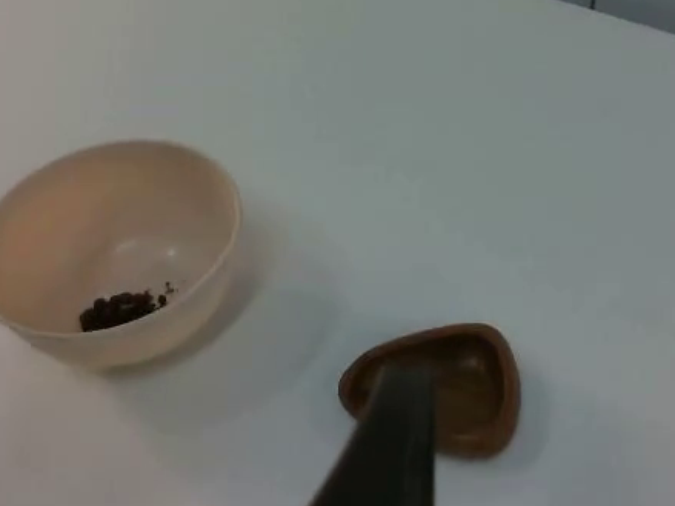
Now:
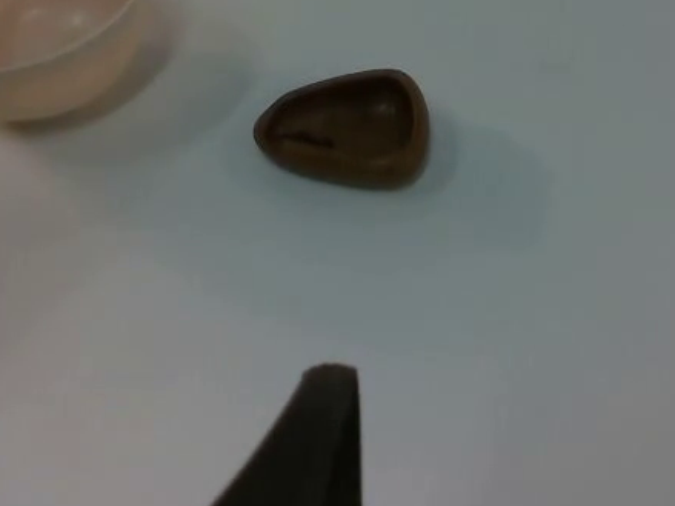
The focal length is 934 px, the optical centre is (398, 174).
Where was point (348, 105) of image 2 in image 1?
[435, 361]
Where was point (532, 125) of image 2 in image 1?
[627, 387]
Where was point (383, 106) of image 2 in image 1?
[472, 361]
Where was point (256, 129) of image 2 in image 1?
[340, 387]
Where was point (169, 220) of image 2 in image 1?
[251, 486]
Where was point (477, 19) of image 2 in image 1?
[567, 257]
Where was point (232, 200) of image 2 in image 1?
[315, 465]
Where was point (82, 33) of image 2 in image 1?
[173, 263]
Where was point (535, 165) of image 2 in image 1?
[632, 437]
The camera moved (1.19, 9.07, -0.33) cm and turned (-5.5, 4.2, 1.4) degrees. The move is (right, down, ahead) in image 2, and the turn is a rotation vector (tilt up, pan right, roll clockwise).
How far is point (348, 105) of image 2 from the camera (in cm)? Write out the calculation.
In image 1: (435, 361)
Lens distortion: small
With the camera's turn undone = (435, 361) rotated by (5.5, -4.2, -1.4) degrees = (370, 269)
Shift in y = 269 - 105 = 164 px
Pixels from centre = 269 - 174 = 95 px
Depth = (focal length · move down - pixels from centre · move ahead) / shift = (934 · 9.07 - 95 · (-0.33)) / 164 = (8471.38 - (-31.35)) / 164 = 8502.73 / 164 = 51.8 cm
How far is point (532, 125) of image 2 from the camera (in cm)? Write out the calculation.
In image 1: (627, 387)
Lens distortion: small
With the camera's turn undone = (627, 387) rotated by (5.5, -4.2, -1.4) degrees = (556, 287)
Shift in y = 287 - 125 = 162 px
Pixels from centre = 287 - 174 = 113 px
Depth = (focal length · move down - pixels from centre · move ahead) / shift = (934 · 9.07 - 113 · (-0.33)) / 162 = (8471.38 - (-37.29)) / 162 = 8508.67 / 162 = 52.5 cm
